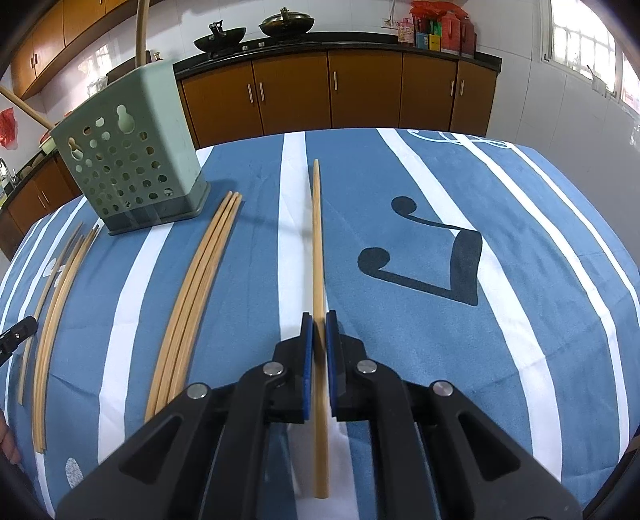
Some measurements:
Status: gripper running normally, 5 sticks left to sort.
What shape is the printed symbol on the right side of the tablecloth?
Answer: It is shaped like a musical note.
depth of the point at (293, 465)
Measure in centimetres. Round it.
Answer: About 8 cm.
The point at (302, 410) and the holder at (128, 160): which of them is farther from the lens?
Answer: The holder at (128, 160).
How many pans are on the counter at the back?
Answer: Two pans
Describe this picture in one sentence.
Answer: A gripper with black jaws is over a table with a blue and white striped cloth, where several wooden sticks lie near a green perforated basket in a kitchen.
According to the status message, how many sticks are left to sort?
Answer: The status message says 5 sticks are left to sort.
